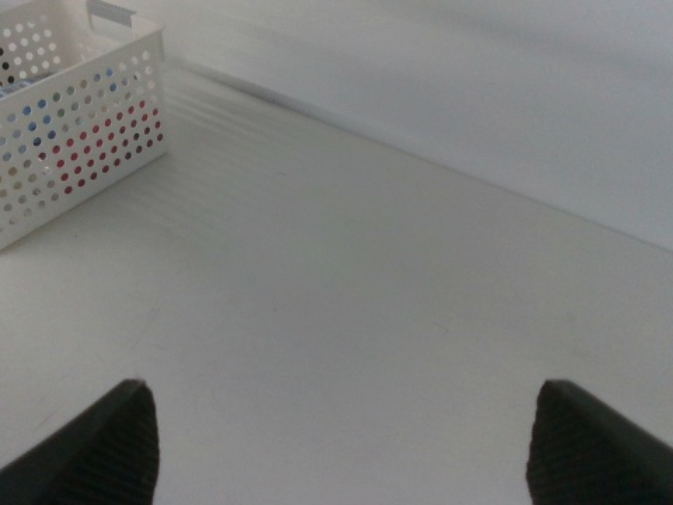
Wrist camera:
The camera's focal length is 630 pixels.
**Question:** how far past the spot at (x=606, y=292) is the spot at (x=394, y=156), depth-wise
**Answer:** 0.18 meters

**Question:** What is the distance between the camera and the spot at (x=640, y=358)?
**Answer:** 0.50 meters

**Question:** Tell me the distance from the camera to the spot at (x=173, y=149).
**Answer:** 0.74 meters

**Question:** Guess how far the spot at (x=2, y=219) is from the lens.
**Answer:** 0.56 meters

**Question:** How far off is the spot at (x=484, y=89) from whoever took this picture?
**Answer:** 0.64 meters

